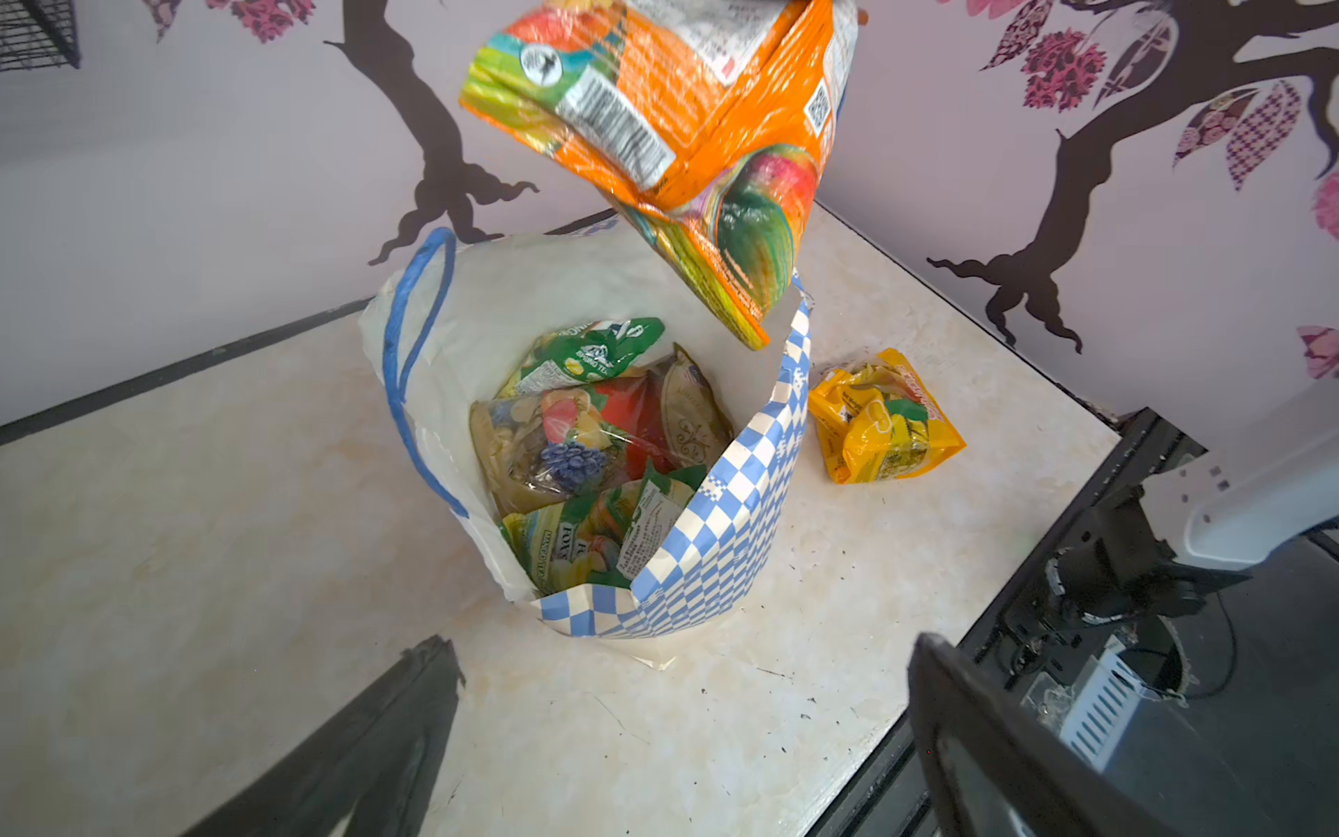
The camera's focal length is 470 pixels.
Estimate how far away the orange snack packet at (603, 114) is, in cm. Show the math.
Actual span ≈ 11.7 cm
Endpoints: (468, 75), (820, 179)
Apparent span = √((820 − 468)² + (179 − 75)²) = 367 px
Depth = focal length × actual span / apparent span = 470 × 11.7 / 367 = 15.0 cm
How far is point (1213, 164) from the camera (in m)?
0.51
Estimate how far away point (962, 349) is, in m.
0.68
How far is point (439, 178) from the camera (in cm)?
61.9
